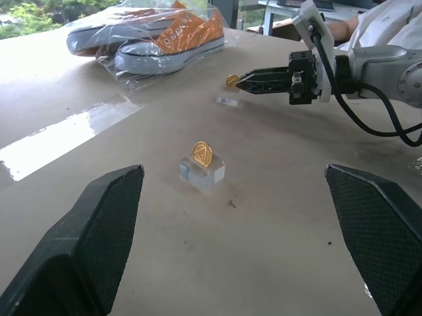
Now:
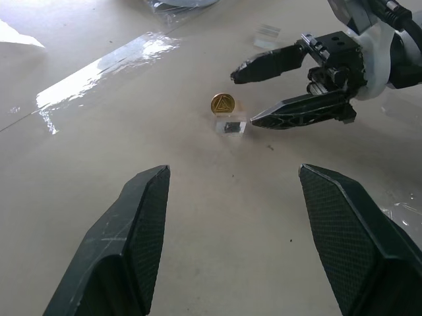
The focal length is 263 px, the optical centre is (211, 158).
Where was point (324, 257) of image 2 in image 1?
on the gripper
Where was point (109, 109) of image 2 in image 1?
[50, 174]
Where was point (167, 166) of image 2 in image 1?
on the gripper
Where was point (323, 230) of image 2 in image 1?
on the gripper
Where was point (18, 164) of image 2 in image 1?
out of view
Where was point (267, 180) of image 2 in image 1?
[229, 241]
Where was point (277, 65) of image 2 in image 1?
moved
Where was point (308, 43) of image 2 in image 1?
moved
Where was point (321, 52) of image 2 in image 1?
moved
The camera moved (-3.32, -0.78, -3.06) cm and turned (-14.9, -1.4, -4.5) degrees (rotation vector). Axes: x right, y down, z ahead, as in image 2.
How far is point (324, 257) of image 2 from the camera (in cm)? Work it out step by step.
Match in image 1: it moves with the camera, so can't triangulate
Depth ≈ 8.3 cm
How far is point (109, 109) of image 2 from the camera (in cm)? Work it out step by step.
Match in image 1: (50, 174)
Lens distortion: small
Corrected for the turn = (50, 174) rotated by (14.9, 1.4, 4.5) degrees = (57, 92)
Shift in x = 57 − 109 = -52 px
Pixels from centre = 57 − 211 = -154 px
Depth = (focal length × move right − pixels from centre × move ahead) ÷ shift = (263 × (-3.32) − (-154) × (-3.06)) ÷ (-52) = (-873.16 − 471.24) ÷ (-52) = -1344.4 ÷ (-52) = 25.9 cm
